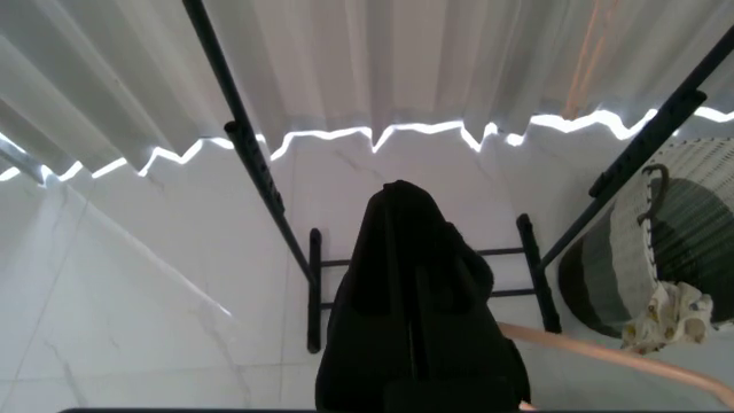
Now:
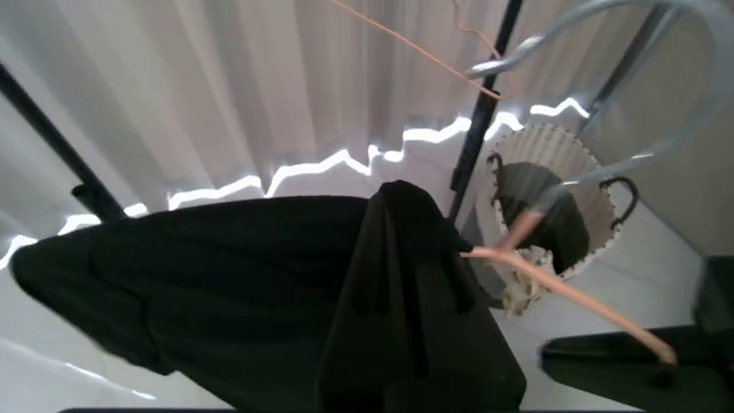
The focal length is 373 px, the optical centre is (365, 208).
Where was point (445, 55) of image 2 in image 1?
[609, 35]
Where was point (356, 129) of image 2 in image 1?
[480, 102]
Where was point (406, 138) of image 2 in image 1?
[533, 122]
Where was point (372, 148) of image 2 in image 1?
[490, 126]
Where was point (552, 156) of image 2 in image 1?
[725, 178]
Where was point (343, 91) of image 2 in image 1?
[479, 60]
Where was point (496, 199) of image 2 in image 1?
[646, 217]
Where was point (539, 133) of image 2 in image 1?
[717, 148]
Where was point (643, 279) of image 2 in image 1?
out of view
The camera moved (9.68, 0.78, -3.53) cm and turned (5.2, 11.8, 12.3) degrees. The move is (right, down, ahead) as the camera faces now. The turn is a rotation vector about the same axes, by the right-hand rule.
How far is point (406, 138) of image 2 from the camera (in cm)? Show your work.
Match in image 1: (533, 122)
Lens distortion: small
With the camera's turn undone = (533, 122) rotated by (-5.2, -11.8, -12.3) degrees = (429, 138)
Parallax in x = 429 − 406 = 23 px
Pixels from centre = 429 − 365 = 64 px
Depth = (focal length × move right − pixels from centre × move ahead) ÷ parallax = (373 × 9.68 − 64 × (-3.53)) ÷ 23 = (3610.64 − (-225.92)) ÷ 23 = 3836.56 ÷ 23 = 166.8 cm
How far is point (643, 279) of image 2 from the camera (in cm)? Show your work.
Match in image 1: out of view, so can't triangulate
Depth by eye ≈ 129.8 cm
